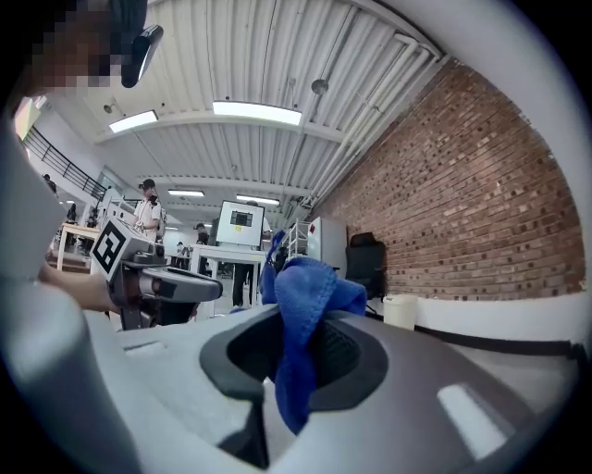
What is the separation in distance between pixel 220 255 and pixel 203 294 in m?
0.879

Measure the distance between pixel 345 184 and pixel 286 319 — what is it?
2961 mm

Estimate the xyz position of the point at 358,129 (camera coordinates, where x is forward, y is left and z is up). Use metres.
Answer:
(1.632, -0.887, 1.572)

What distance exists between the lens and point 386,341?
0.052 m

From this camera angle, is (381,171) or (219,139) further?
(219,139)

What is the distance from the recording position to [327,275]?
0.099 metres

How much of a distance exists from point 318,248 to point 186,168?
148.19 inches

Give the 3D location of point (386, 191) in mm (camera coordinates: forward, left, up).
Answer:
(1607, -1169, 608)

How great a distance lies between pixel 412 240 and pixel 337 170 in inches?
74.37

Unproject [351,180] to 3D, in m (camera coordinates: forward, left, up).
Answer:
(2.455, -1.022, 1.072)

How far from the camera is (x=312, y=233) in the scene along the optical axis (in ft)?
8.187

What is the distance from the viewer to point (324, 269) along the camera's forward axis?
103 millimetres

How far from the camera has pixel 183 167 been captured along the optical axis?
2.736 m

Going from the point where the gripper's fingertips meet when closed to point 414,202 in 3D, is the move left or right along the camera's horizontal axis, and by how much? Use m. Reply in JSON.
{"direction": "right", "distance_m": 1.248}

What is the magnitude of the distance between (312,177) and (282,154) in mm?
1006

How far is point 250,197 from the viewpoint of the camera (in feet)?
11.881

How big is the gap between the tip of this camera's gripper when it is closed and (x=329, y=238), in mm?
2221

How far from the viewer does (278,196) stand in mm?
4113

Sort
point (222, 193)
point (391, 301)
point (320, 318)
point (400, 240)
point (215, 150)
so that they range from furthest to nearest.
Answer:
point (222, 193)
point (215, 150)
point (400, 240)
point (391, 301)
point (320, 318)

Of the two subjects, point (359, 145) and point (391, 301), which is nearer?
point (391, 301)

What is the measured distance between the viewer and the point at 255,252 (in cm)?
101.5

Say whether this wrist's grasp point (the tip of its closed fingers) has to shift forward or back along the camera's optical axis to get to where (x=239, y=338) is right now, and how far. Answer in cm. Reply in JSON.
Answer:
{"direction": "back", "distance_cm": 4.8}

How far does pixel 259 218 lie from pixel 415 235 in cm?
160.2

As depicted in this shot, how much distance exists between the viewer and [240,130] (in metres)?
2.005

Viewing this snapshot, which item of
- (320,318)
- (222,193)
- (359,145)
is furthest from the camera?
(222,193)

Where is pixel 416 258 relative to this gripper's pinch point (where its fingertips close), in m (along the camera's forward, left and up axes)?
(1.034, -1.204, -0.162)

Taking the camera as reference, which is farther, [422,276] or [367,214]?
[367,214]
